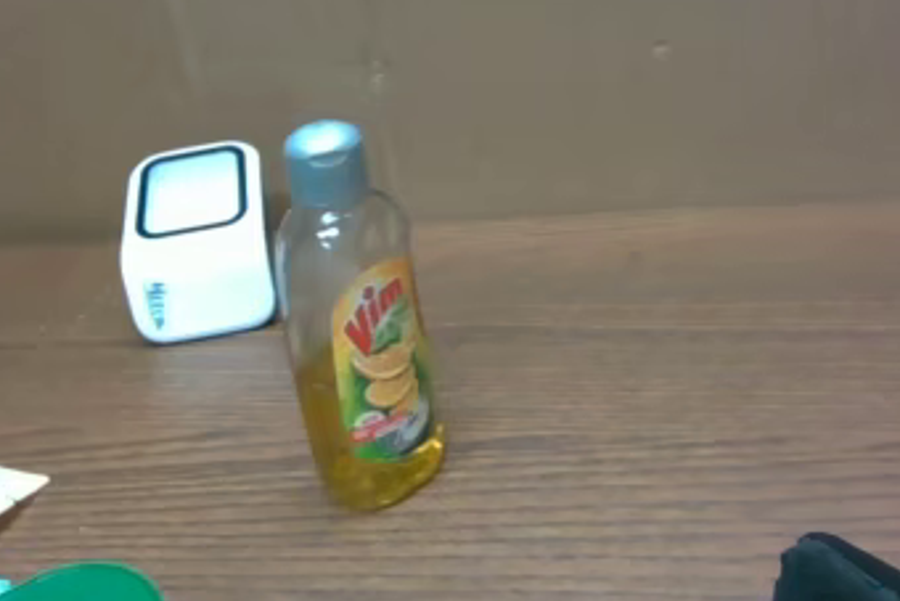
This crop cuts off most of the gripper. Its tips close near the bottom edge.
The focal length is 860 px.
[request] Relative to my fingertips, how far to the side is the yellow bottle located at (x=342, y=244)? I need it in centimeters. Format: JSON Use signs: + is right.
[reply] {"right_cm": -1.1}
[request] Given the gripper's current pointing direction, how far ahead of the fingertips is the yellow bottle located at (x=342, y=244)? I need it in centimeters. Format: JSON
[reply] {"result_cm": 23.1}
